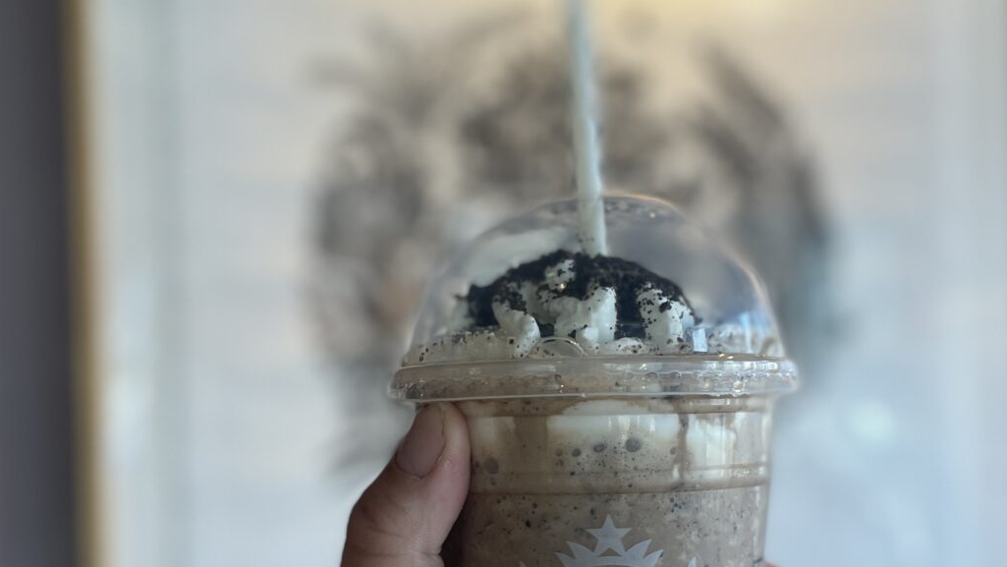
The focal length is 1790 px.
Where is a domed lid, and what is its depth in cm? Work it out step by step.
Location: (594, 312)
Edges: (417, 323), (767, 305)
Apparent size = sqrt((767 - 417)^2 + (323 - 305)^2) = 350 px
True size: about 8.5 cm
Distance from the camera = focal length * true size / apparent size = 1790 * 8.5 / 350 = 43.5 cm
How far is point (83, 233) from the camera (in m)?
0.669
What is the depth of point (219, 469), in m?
0.676
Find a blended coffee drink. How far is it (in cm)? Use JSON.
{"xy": [605, 534], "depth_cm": 41.6}
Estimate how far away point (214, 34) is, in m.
0.675
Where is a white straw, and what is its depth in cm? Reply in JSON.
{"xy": [579, 42], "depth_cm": 45.5}
